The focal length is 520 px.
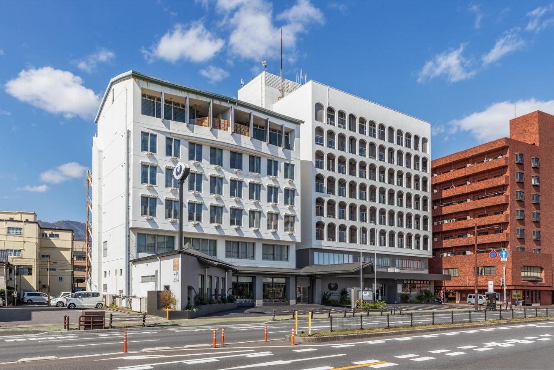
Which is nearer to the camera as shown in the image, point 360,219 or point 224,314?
point 224,314

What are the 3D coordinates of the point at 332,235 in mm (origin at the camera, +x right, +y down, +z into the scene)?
(7703, 7036, 71878)

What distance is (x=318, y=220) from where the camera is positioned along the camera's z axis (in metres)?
69.8

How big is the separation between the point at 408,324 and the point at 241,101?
39.8 meters

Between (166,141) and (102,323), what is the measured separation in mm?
29543

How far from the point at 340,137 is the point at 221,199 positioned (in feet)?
72.9

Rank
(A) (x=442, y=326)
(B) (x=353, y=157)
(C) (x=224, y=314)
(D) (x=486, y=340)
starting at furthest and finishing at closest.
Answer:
1. (B) (x=353, y=157)
2. (C) (x=224, y=314)
3. (A) (x=442, y=326)
4. (D) (x=486, y=340)

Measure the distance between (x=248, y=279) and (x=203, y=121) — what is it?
19.8m

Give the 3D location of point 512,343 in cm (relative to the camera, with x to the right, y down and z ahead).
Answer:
(1069, 717, 2341)

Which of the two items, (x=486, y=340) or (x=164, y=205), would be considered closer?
(x=486, y=340)

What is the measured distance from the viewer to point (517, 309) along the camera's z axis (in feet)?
187

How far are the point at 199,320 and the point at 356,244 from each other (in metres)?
39.1

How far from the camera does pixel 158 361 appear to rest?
17.9m

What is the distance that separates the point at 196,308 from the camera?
42380mm

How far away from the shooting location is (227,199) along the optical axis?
61751mm

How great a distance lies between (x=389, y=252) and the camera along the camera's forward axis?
78629mm

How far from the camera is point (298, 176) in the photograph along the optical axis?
6894 centimetres

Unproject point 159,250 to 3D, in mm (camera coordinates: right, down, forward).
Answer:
(-12905, 7153, 56566)

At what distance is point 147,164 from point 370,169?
1427 inches

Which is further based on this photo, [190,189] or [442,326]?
[190,189]

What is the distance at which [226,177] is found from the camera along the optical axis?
6203 centimetres

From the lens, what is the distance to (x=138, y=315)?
4072 cm

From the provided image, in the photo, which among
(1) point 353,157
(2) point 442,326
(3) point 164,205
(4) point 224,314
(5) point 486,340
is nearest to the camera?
(5) point 486,340
